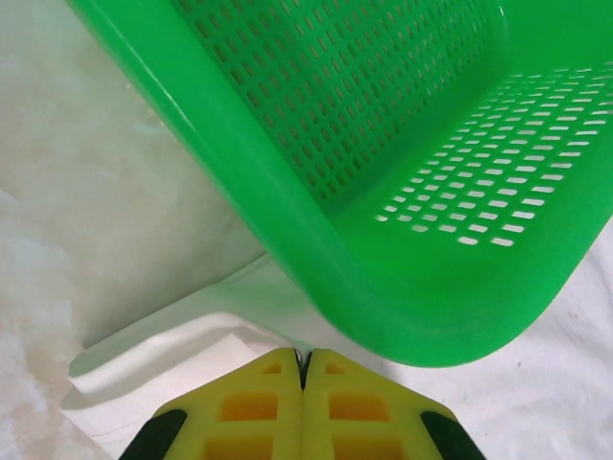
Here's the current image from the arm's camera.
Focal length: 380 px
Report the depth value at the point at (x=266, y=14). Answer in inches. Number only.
6.7
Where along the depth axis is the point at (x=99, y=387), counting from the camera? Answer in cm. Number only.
14.4
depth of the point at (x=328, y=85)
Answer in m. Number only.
0.187
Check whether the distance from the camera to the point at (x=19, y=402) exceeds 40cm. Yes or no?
No.
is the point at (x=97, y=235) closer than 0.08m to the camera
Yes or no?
No.
